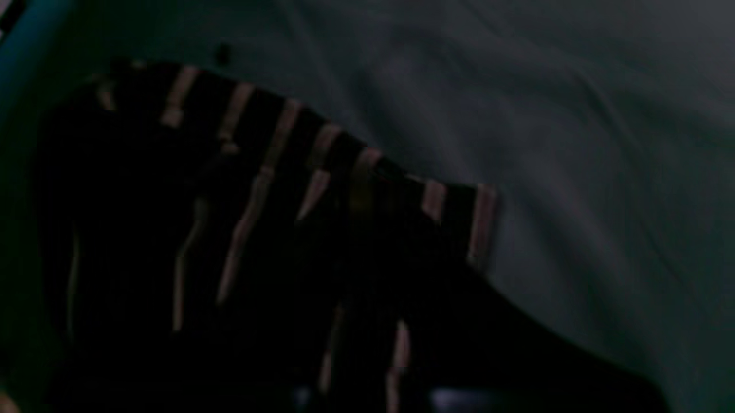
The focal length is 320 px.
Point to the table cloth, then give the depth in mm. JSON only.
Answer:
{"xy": [575, 143], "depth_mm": 202}

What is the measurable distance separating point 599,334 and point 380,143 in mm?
171

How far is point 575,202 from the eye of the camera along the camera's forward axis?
194 millimetres

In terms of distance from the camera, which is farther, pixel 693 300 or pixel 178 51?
pixel 178 51

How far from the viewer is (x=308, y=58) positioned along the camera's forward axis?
0.232 meters

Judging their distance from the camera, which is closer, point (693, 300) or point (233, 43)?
point (693, 300)

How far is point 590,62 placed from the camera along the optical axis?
213 millimetres

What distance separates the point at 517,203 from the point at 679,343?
11.4 cm

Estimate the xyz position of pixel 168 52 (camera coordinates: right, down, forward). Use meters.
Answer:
(-0.156, -0.121, 0.244)

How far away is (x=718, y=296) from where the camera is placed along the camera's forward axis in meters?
0.175

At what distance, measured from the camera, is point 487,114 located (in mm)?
211

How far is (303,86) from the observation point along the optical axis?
8.90 inches

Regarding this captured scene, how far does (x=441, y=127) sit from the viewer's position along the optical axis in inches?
8.32

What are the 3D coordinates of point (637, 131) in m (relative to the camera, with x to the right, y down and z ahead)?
(0.173, -0.049, 0.201)

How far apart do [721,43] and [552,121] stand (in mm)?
135

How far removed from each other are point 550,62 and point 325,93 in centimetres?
15.7

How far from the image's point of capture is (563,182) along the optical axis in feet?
0.647

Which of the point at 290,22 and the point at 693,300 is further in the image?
the point at 290,22
